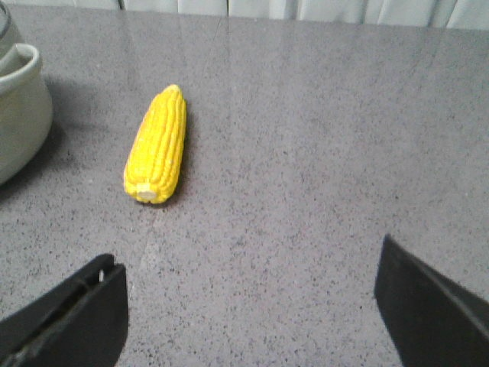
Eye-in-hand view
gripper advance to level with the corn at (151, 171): 228 millimeters
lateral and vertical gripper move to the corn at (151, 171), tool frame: left 88 millimeters, down 49 millimeters
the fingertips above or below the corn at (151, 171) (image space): below
